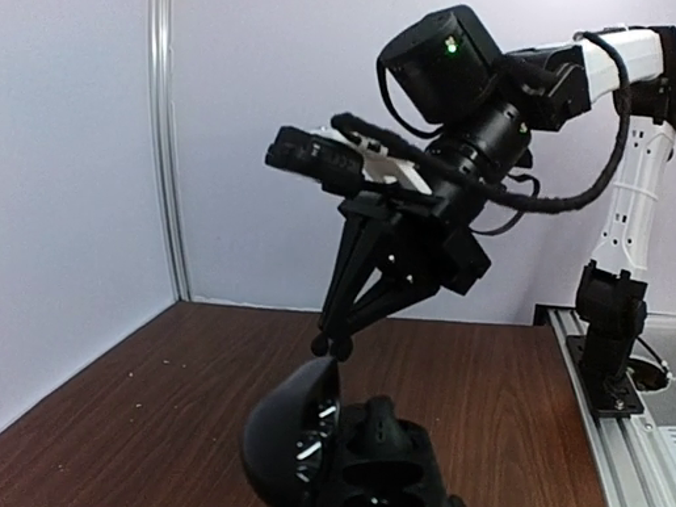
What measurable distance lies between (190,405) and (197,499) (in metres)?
0.166

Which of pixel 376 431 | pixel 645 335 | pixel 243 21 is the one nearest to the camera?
pixel 376 431

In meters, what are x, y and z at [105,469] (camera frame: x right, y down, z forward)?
(-0.256, 0.224, 0.392)

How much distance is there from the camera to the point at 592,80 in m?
0.307

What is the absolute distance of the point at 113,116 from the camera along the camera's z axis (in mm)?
700

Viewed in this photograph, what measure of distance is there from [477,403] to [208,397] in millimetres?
335

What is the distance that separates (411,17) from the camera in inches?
25.49

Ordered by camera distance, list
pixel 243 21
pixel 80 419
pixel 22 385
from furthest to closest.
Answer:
1. pixel 243 21
2. pixel 22 385
3. pixel 80 419

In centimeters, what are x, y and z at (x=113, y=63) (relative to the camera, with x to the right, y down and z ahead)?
(-40.6, -34.3, 68.0)

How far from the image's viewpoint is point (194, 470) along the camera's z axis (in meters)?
0.397

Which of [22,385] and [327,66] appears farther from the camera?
[327,66]

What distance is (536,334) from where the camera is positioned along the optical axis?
640 millimetres

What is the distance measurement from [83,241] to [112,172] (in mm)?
135

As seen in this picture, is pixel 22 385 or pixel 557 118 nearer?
pixel 557 118

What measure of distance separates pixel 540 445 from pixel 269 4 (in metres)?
0.794

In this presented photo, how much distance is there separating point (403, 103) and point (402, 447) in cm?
67.4

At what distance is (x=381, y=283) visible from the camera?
0.299 meters

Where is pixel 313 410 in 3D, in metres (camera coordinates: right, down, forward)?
(-0.005, 0.030, 0.082)

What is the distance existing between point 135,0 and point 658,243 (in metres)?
1.052

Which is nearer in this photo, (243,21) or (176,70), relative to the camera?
(243,21)

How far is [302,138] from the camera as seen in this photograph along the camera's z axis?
0.756 feet

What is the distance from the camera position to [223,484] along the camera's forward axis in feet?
1.245

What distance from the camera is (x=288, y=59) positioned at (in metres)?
0.725
